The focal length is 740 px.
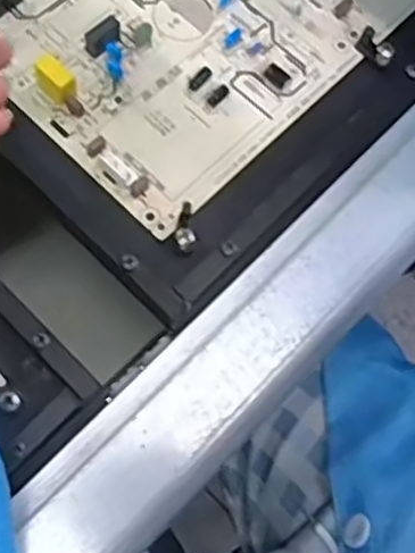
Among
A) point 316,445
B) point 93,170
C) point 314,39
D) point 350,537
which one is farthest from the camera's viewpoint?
point 316,445

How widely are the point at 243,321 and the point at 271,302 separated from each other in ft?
0.048

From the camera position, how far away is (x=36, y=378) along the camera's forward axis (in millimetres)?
301

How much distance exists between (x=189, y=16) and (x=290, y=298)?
0.515 feet

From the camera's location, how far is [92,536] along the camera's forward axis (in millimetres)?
275

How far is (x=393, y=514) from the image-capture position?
0.462 m

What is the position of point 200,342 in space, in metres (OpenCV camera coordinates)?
(-0.003, 0.027, 0.304)

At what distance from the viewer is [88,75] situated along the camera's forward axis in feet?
1.146

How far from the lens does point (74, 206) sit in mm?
321

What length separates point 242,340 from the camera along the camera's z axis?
0.994ft

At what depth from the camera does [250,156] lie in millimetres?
344

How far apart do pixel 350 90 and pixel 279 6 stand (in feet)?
0.191

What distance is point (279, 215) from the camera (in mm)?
328

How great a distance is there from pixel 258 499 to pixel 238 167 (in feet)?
0.972

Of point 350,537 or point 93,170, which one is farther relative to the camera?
point 350,537

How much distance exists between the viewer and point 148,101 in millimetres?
348

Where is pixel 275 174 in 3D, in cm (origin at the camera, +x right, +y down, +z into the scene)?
(3.1, -4.7, 34.1)

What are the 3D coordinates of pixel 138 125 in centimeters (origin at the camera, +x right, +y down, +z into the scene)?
(-3.3, -7.1, 34.3)

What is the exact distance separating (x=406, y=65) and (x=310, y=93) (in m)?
0.049

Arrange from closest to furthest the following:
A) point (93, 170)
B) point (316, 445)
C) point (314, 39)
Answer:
1. point (93, 170)
2. point (314, 39)
3. point (316, 445)

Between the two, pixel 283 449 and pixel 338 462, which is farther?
pixel 283 449

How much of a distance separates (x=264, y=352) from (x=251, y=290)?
0.028 meters
